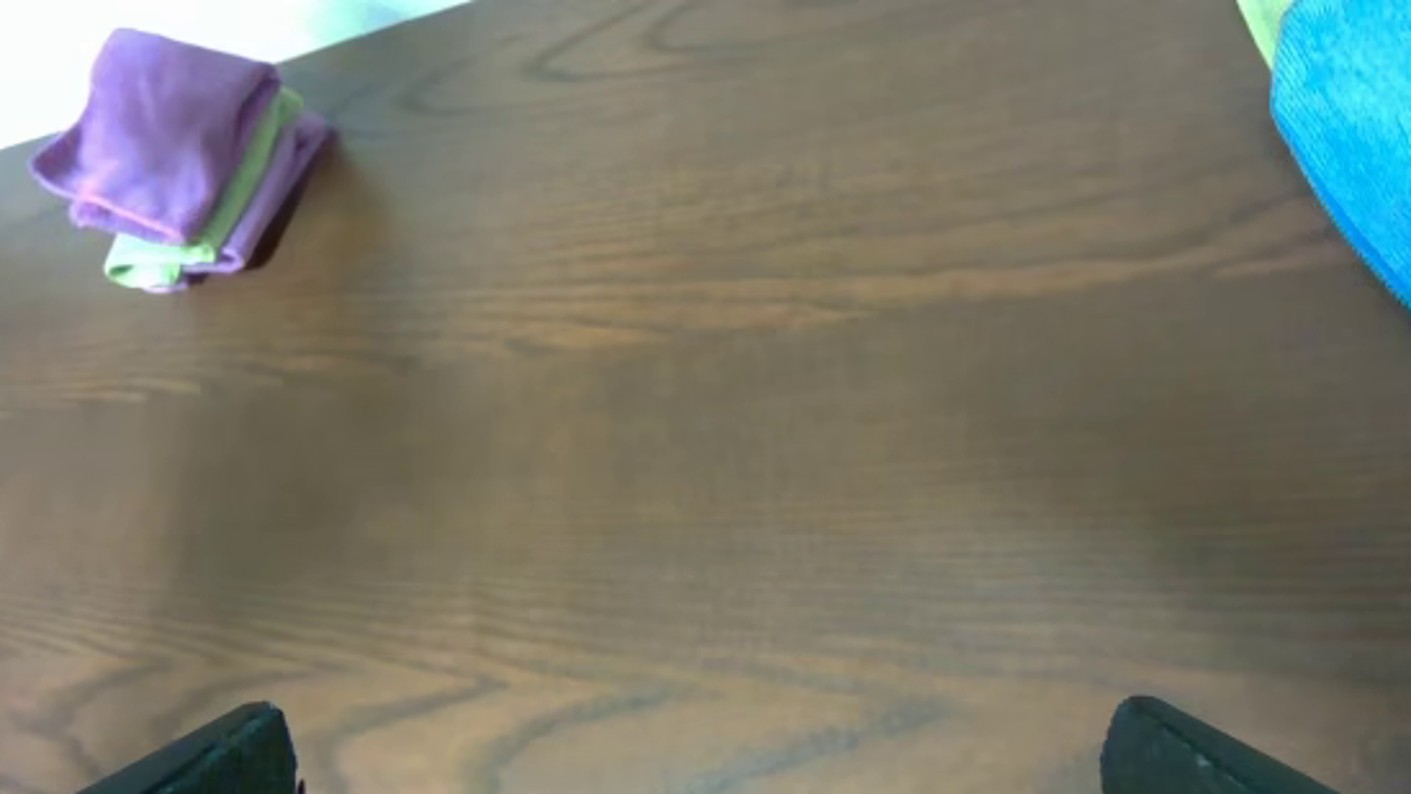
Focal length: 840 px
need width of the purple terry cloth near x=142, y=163 10.7 cm.
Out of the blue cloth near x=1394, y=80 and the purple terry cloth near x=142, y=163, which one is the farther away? The purple terry cloth.
